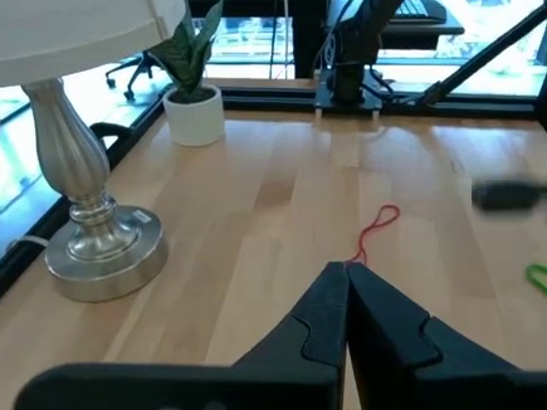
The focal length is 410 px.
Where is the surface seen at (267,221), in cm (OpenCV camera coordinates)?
(-0.8, 2.2, 52.7)

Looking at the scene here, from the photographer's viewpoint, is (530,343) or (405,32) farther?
(405,32)

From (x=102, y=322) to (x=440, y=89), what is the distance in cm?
65.7

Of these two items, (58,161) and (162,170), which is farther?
(162,170)

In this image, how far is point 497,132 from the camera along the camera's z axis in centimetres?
69.6

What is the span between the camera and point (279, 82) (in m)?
0.88

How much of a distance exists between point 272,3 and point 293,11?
0.06 meters

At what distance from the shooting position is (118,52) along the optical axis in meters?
0.27

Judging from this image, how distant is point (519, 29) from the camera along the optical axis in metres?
0.64

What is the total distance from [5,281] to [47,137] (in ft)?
0.62

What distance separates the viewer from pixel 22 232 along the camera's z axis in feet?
1.71

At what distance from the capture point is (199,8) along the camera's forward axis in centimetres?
98.9

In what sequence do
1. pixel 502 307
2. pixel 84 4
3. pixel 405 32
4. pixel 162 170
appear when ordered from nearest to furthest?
1. pixel 84 4
2. pixel 502 307
3. pixel 162 170
4. pixel 405 32

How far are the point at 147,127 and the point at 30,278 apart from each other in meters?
0.37

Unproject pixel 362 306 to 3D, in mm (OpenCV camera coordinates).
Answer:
(18, 20, 80)

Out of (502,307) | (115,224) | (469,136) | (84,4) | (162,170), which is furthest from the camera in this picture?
(469,136)

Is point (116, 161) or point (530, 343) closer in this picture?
point (530, 343)

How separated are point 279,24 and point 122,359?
911 millimetres

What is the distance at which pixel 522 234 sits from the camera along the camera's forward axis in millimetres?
483

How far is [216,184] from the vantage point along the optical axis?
0.60 metres

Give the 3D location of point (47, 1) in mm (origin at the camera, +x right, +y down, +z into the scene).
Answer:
(-128, -115, 236)

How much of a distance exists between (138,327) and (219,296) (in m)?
0.08

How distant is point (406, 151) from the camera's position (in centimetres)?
65.3
